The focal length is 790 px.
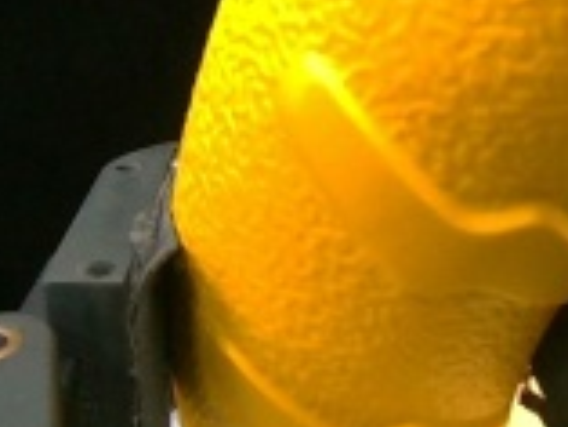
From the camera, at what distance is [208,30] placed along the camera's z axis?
1.241 metres

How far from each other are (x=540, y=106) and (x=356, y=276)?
22 mm

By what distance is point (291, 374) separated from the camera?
3.10 inches

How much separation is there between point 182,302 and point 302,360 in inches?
0.62

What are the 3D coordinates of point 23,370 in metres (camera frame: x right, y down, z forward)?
(-0.023, 0.014, 0.069)

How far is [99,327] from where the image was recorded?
0.249 feet

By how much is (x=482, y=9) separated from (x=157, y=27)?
3.915 feet

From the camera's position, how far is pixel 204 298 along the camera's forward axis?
3.22 inches

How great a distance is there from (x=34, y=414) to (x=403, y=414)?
0.035 metres

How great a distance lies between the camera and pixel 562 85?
0.060 metres

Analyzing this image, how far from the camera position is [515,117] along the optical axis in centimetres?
6.2

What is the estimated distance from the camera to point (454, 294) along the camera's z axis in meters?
0.072

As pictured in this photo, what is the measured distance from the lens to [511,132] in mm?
63

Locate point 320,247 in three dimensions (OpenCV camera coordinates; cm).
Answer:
(0.3, 0.3, 7.2)

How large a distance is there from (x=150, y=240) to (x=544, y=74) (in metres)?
0.044

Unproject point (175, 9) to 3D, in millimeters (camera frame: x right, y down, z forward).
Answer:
(-169, -319, 1204)

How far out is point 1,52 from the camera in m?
1.090

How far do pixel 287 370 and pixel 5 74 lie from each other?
1119 millimetres
